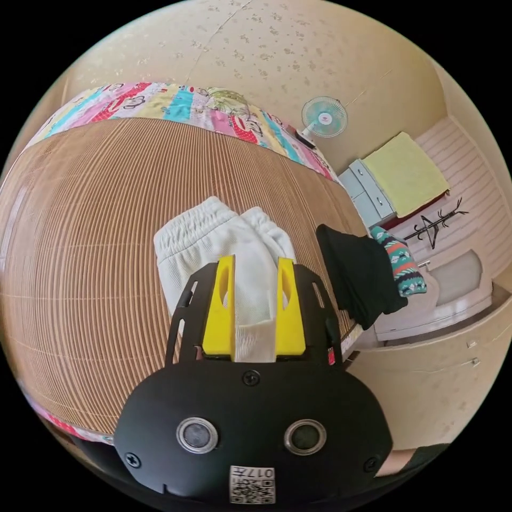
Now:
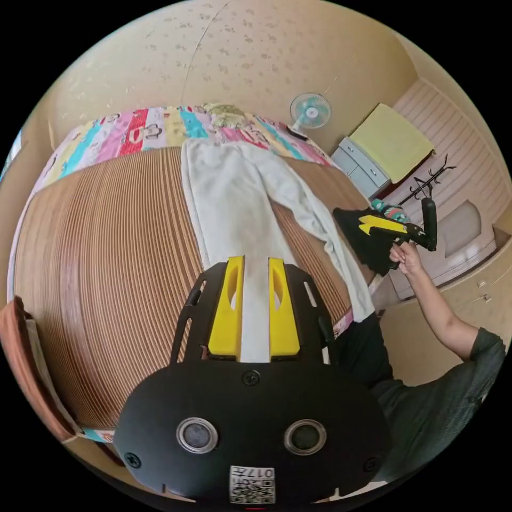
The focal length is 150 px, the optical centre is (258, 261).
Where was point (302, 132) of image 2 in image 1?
[310, 139]
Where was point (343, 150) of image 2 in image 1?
[352, 171]
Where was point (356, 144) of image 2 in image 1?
[367, 168]
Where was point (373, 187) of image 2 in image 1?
[375, 217]
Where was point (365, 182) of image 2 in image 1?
[368, 210]
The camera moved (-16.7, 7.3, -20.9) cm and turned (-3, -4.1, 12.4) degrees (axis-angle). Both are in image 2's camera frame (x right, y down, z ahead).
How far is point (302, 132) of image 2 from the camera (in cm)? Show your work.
Match in image 1: (310, 139)
Lens distortion: too large to triangulate
Estimated depth ≈ 125.6 cm
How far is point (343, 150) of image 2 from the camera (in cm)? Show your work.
Match in image 1: (352, 171)
Lens distortion: too large to triangulate
Estimated depth ≈ 185.6 cm
